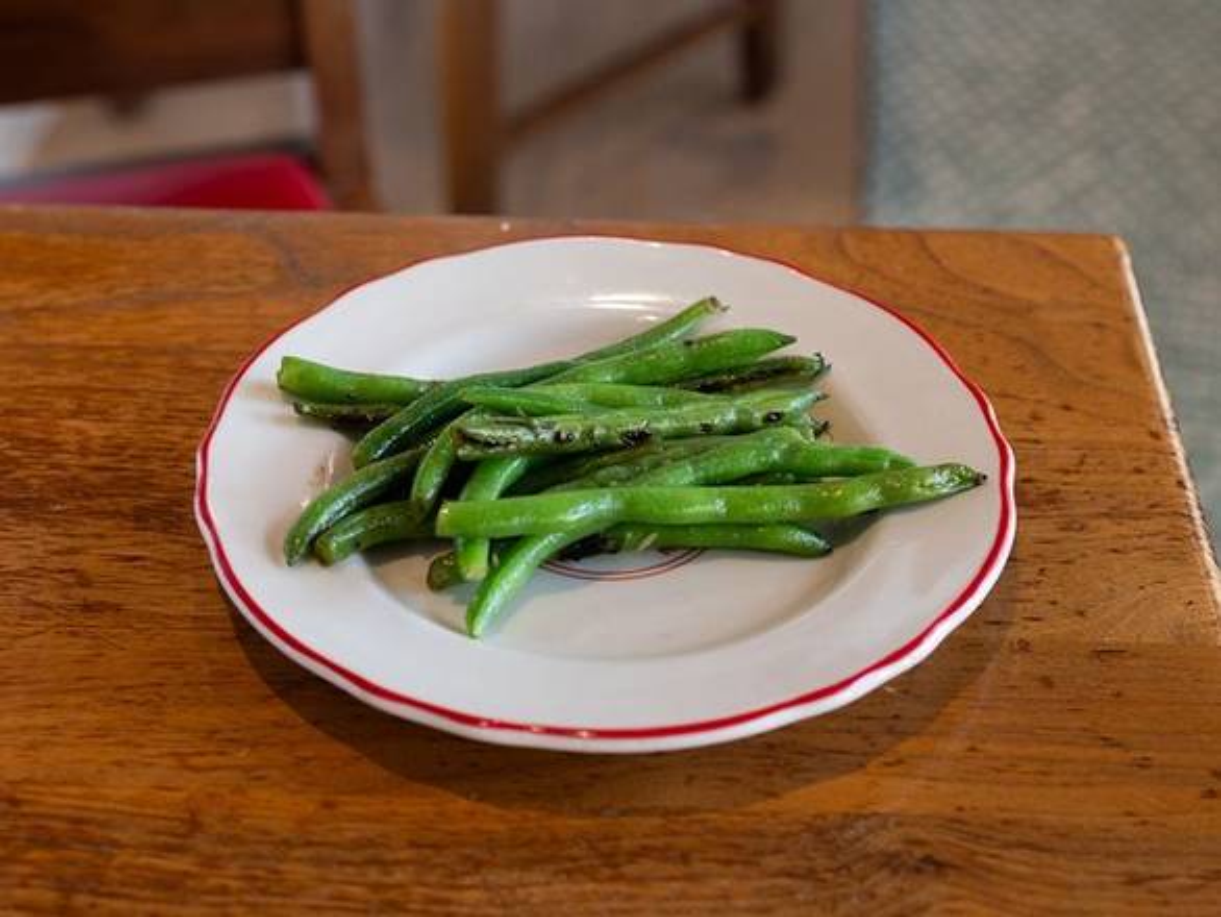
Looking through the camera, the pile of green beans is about 515 mm away.
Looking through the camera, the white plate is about 497 mm away.
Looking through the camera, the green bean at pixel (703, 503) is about 498 mm away.
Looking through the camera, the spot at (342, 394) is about 541 mm away.
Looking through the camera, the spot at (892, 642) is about 470 mm away.
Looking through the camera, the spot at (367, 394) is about 540 mm away.
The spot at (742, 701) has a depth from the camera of 457 mm.
